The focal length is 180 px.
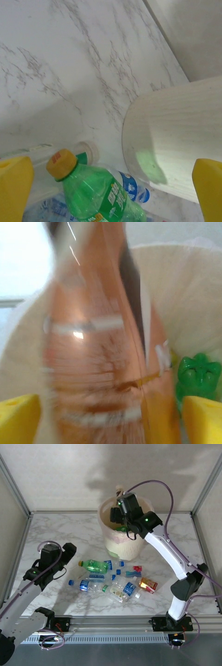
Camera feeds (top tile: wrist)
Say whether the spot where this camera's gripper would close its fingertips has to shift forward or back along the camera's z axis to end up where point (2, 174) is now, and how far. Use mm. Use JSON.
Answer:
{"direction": "back", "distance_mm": 23}

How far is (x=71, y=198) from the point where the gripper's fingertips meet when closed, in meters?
0.120

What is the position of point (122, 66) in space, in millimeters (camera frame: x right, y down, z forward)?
(25, -95, 388)

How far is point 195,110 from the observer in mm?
268

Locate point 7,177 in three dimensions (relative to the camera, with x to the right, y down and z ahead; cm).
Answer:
(-4.3, 2.8, 7.4)

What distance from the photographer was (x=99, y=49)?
1.125 feet

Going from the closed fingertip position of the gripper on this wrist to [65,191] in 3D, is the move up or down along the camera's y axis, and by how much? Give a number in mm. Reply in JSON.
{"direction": "down", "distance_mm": 56}

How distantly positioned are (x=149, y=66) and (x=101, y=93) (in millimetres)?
187

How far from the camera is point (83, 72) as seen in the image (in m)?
0.314

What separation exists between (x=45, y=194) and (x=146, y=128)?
0.197m

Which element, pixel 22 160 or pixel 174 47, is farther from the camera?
pixel 174 47

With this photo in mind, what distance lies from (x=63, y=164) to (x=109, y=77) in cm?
21.8

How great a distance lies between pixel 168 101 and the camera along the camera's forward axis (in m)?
0.322

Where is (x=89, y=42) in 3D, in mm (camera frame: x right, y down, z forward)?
(-40, -124, 327)

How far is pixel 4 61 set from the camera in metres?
0.227

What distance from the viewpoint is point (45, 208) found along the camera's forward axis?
24.0 centimetres

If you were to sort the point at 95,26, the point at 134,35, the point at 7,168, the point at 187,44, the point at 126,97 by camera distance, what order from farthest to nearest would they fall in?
the point at 187,44 → the point at 134,35 → the point at 126,97 → the point at 95,26 → the point at 7,168

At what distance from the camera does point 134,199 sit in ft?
0.987

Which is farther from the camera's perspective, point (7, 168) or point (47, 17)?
point (47, 17)

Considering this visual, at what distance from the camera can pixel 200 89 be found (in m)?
0.290

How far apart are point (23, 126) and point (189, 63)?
1.869 ft

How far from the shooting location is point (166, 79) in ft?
1.703

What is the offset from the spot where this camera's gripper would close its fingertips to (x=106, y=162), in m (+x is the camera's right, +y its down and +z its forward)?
(-0.009, 0.066, 0.244)

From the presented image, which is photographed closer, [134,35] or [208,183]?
[208,183]

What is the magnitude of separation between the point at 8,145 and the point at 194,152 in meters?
0.249

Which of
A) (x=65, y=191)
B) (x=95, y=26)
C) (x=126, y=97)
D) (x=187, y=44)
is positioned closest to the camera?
(x=65, y=191)

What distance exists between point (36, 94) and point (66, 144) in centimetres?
8.9
